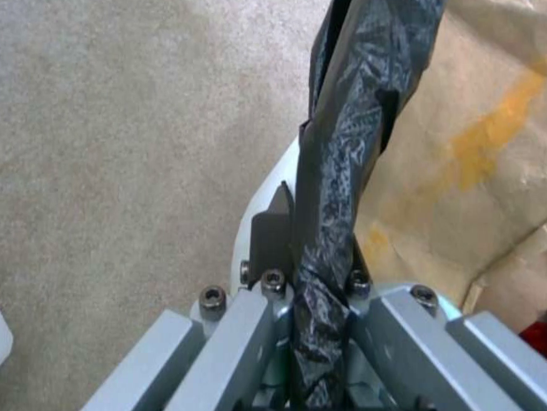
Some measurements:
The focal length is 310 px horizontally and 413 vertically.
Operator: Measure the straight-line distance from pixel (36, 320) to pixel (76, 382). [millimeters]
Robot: It comes to 66 millimeters.
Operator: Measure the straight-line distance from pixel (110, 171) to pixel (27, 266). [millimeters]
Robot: It comes to 120 millimeters.
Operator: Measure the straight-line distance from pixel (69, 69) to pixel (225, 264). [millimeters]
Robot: It comes to 283 millimeters.
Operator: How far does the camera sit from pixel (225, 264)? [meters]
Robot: Roughly 0.432 meters.
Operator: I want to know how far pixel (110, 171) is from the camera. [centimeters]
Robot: Approximately 38.7 centimeters.
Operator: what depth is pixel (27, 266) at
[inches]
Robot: Approximately 12.9 inches.
